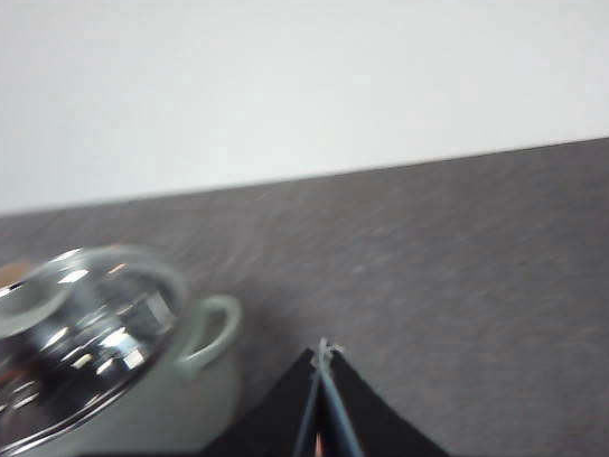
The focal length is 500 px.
In the camera's view, shifting the gripper which way, left or right, would narrow the sideways gap to the lid?
(a) left
(b) right

(a)

If the lid were pushed to the right in the image, would it end up nearer the photo's centre?
(a) no
(b) yes

(b)

